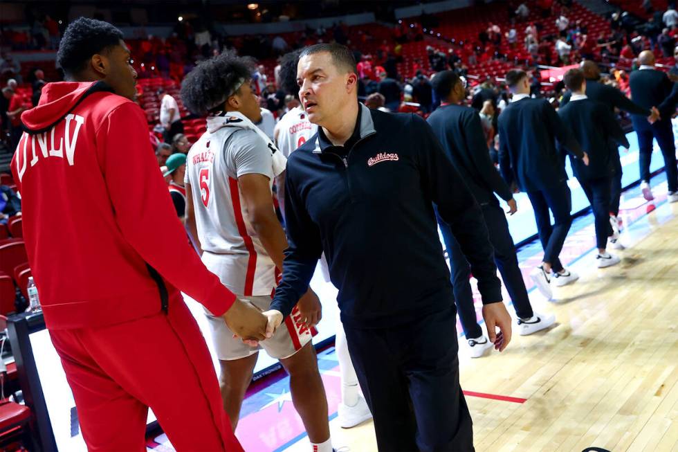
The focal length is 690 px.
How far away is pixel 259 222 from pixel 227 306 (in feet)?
2.30

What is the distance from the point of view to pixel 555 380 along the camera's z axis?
3803 mm

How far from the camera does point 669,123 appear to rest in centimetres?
767

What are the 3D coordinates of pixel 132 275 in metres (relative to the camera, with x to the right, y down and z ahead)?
(-0.58, 0.14, 1.93)

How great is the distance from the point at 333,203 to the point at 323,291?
2.91 metres

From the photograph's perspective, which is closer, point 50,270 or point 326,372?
point 50,270

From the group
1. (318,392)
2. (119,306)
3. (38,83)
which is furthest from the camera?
(38,83)

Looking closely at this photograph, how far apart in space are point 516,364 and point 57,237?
299 centimetres

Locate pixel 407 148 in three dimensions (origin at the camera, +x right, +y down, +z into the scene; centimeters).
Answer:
(21, -24, 214)

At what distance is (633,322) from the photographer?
14.9ft

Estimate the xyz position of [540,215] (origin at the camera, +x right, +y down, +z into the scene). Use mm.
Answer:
(1613, -83, 5523)

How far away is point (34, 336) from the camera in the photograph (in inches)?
129

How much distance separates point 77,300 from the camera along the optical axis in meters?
1.89

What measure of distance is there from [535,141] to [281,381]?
250 cm

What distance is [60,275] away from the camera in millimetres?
1916

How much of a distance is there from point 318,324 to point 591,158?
2.70 metres

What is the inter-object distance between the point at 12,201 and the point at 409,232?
8238 millimetres

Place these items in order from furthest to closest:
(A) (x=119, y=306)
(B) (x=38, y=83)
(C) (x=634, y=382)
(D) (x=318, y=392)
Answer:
(B) (x=38, y=83)
(C) (x=634, y=382)
(D) (x=318, y=392)
(A) (x=119, y=306)

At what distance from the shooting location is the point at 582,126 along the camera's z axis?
5.80m

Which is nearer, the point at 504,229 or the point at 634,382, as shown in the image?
the point at 634,382

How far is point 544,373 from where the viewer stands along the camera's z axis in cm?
392

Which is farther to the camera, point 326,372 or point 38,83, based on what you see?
point 38,83

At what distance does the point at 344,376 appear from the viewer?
3543mm
